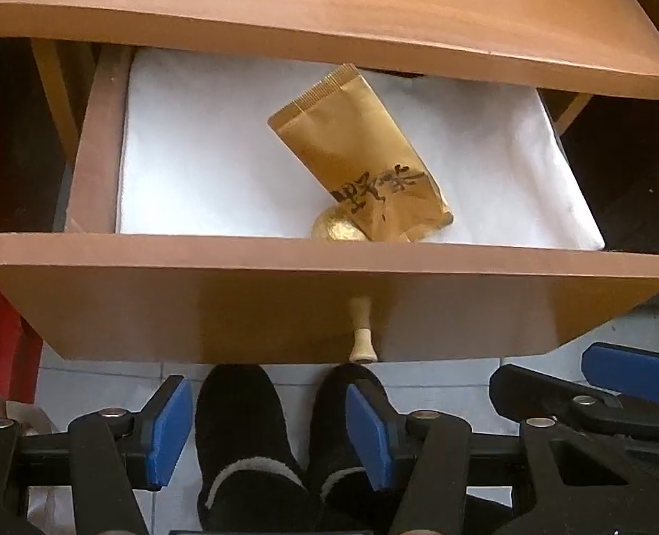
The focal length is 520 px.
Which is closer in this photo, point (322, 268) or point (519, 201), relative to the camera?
point (322, 268)

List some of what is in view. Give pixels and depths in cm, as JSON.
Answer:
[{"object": "gold tea packet", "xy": [361, 154], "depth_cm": 28.2}, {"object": "gold foil ball", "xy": [337, 224], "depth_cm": 32.0}, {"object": "open drawer", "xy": [323, 297], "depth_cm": 22.4}]

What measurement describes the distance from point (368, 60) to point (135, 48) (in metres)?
0.180

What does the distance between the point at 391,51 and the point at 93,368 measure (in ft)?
1.631

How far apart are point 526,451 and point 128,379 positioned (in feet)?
1.822

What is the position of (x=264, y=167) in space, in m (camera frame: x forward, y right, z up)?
(0.344, -0.043, 0.068)

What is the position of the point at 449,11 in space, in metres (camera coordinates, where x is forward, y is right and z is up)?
(0.239, 0.064, 0.130)

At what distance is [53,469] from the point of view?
0.082m

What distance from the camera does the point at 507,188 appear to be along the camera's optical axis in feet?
1.166

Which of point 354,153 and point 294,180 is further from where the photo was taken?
point 294,180

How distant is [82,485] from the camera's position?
0.068m

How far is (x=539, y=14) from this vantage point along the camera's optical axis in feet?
0.856

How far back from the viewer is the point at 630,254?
0.245 m

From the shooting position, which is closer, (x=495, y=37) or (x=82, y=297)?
(x=82, y=297)

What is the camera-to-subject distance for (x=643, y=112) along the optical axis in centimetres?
35.2

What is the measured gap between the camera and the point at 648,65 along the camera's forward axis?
0.905 feet

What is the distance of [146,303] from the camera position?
0.690 feet

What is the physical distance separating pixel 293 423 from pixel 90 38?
491mm
